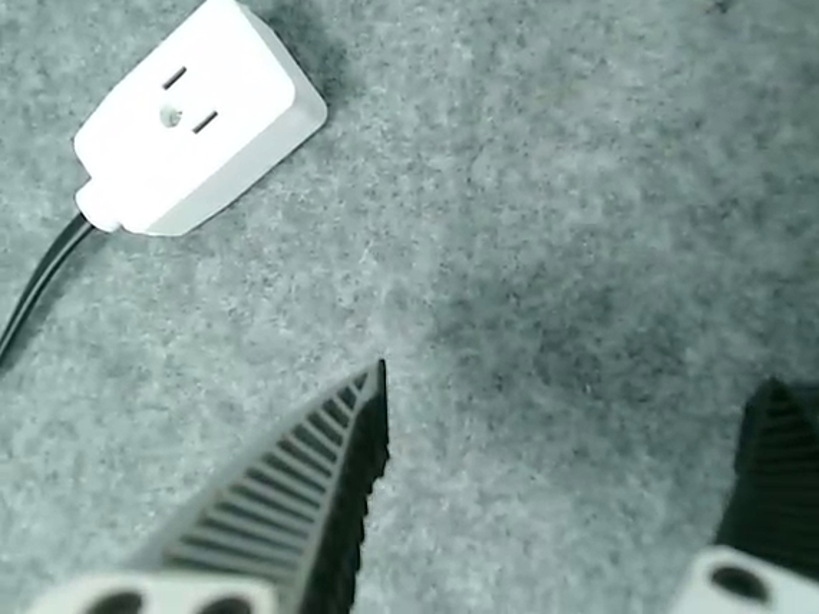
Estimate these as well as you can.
1. What's the biggest dimension of the white socket? Use cm. Leave out the unit.
5
